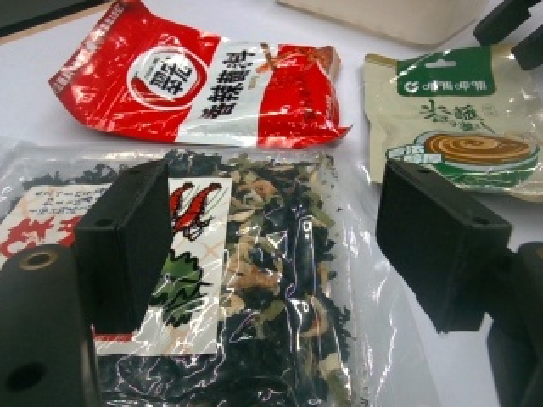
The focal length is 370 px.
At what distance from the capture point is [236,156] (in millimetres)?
232

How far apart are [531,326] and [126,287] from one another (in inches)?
2.92

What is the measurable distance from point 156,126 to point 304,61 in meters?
0.138

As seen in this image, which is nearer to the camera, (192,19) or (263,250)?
(263,250)

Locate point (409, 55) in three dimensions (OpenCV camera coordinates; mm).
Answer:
(132, -143, 359)

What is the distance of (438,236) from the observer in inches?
3.34

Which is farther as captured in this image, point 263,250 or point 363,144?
point 363,144

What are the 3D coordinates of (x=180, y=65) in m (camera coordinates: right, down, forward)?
(-0.079, -0.121, 0.317)

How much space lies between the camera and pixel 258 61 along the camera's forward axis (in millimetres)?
327

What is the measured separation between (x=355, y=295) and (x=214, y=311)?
64 millimetres

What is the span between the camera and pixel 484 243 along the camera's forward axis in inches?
3.03

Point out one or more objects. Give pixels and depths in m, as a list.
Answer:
- bag (258, 195): 0.196 m

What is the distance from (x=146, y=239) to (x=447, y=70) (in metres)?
0.314

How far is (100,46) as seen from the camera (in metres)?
0.294

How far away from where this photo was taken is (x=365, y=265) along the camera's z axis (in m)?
0.184

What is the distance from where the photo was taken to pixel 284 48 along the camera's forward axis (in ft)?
1.102

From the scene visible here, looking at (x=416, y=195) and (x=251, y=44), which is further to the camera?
(x=251, y=44)

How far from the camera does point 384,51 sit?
36.5cm
